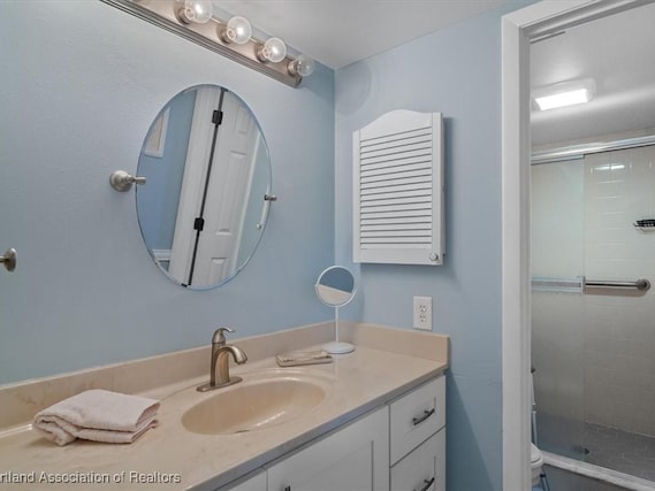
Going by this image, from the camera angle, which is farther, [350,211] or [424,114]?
[350,211]

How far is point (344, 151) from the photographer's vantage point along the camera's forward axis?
1.77 m

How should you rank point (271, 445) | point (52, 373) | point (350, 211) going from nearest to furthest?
point (271, 445) < point (52, 373) < point (350, 211)

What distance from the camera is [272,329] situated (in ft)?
4.96

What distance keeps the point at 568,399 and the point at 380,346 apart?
1.78 metres

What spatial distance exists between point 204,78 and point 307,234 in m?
0.71

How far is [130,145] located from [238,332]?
70cm

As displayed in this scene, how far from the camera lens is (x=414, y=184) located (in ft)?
4.84

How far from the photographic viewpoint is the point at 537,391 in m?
2.57

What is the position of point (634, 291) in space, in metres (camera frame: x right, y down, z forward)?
(2.16, 0.32, 2.63)

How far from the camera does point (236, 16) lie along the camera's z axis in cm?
133

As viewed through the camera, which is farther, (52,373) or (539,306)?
(539,306)

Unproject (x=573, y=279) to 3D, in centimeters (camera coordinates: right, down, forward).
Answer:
(163, 23, 249)

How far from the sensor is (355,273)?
1.72 m

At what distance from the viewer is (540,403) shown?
8.43 ft

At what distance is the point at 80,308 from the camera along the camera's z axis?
3.33ft

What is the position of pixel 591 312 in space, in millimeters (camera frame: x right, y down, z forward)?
(1956, 495, 2792)

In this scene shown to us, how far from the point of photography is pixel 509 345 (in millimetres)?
1275

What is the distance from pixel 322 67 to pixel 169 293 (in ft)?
3.90

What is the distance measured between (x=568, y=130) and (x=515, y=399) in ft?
7.11

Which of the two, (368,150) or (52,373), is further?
(368,150)

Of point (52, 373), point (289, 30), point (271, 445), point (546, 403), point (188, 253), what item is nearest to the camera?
point (271, 445)

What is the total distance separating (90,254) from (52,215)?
129mm
